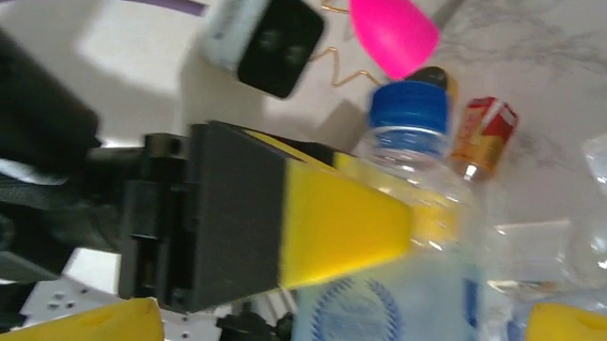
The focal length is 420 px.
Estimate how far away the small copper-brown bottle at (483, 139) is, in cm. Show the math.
True span ≈ 5.7 cm
Opposite edges: (459, 127), (503, 149)
Span in pixels = √((503 - 459)² + (149 - 127)²) = 49 px
Distance from the camera = focal length · true span / span in pixels = 420 · 5.7 / 49 = 48.9 cm
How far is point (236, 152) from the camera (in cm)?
12.1
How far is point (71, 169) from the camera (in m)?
0.183
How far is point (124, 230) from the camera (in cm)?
14.3
